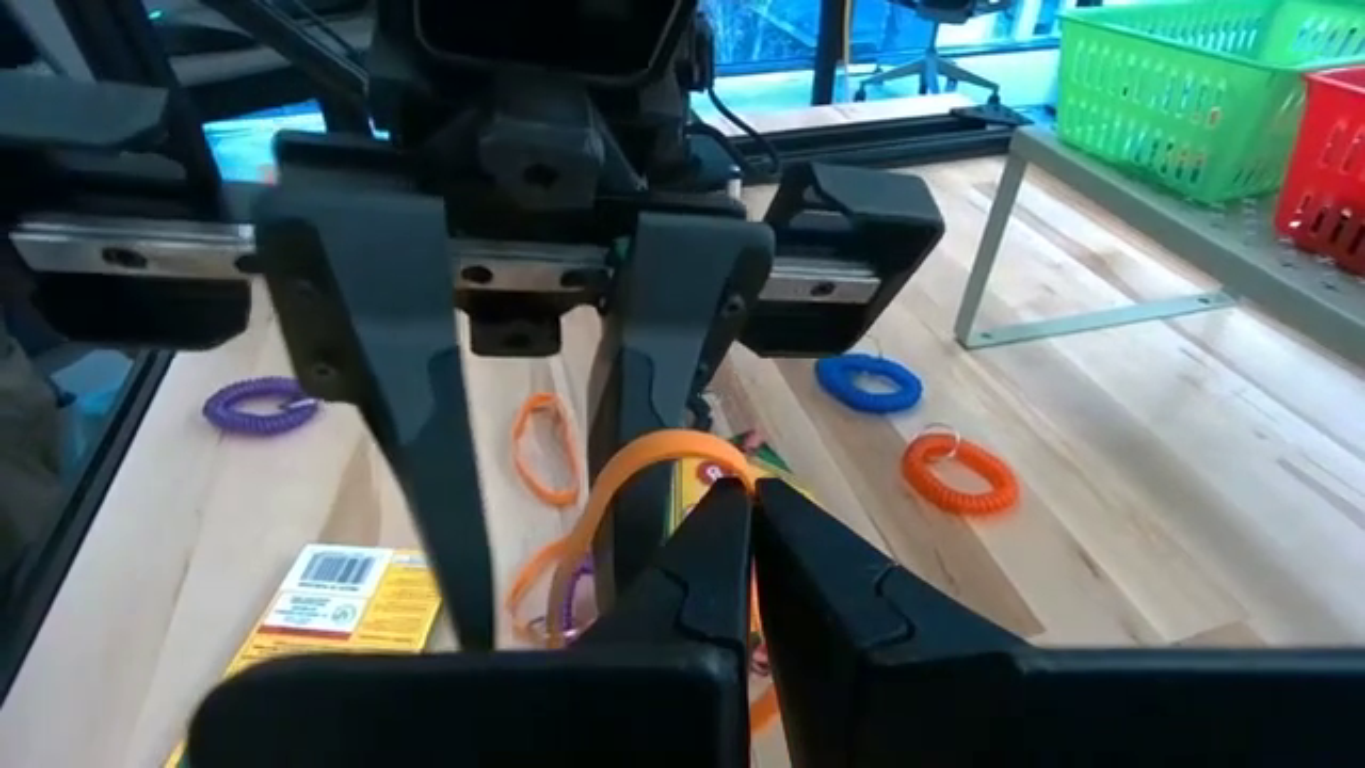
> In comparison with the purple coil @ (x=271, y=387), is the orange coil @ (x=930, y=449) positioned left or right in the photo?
Right
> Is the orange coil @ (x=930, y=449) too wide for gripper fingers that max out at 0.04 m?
Yep
